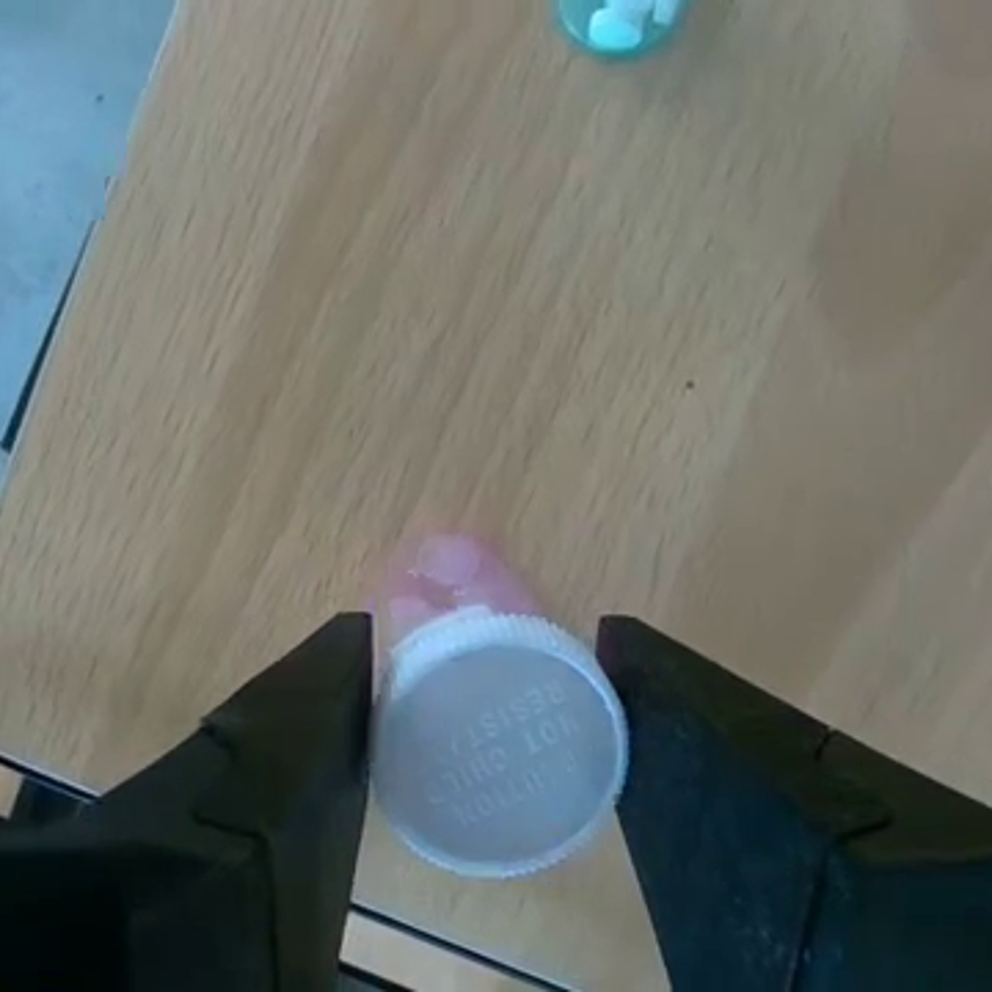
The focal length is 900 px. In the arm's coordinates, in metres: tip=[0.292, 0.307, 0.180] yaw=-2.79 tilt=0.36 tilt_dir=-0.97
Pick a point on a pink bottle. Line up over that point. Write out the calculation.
Pink bottle: pixel (494, 742)
Where the gripper would land: (501, 659)
Gap right in the image ~ 0.000 m
Gap up in the image ~ -0.004 m
Image right, in the arm's axes = (cos(yaw), sin(yaw)) = (cos(-2.79), sin(-2.79)) = (-0.939, -0.344)
Image up, in the arm's axes = (-sin(yaw), cos(yaw)) = (0.344, -0.939)
Move = gap right * image right + gap up * image up = 0.000 * (-0.939, -0.344) + (-0.004) * (0.344, -0.939) = (-0.001, 0.004) m
Goal = tip + move = (0.292, 0.307) + (-0.001, 0.004) = (0.291, 0.311) m
Distance to move = sqrt((-0.001)**2 + 0.004**2) = 0.004 m
Already lined up (within 0.02 m)? 0.004 < 0.02, so yes
